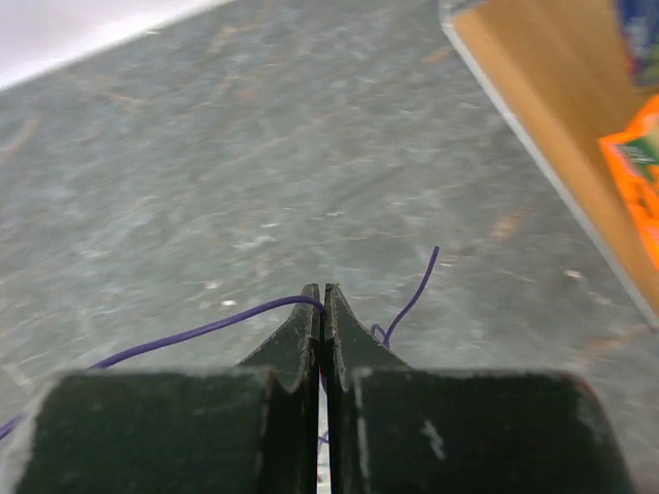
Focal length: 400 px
Looking at this photo, is the point at <592, 74> or the point at <22, 182> farther from where the picture was taken?
Answer:
Looks like the point at <22, 182>.
Looking at this photo, what's the depth of the point at <503, 358> (centimeters)?
Answer:
Its depth is about 27.4 cm.
How far from the camera would you say the point at <112, 19> is (centimeters)?
Answer:
Around 49.0 cm.
Find the distance between the point at <112, 19> and the point at <161, 31>. In centimeters, please.
Answer:
Around 7.1 cm, point to point.
How far is the point at <175, 188> from me, looking through this camera (centimeters)?
Answer:
Estimated at 40.0 cm.
In this picture, how far from the camera is the point at <161, 31> (centimeters)?
Answer:
Looks like 47.6 cm.
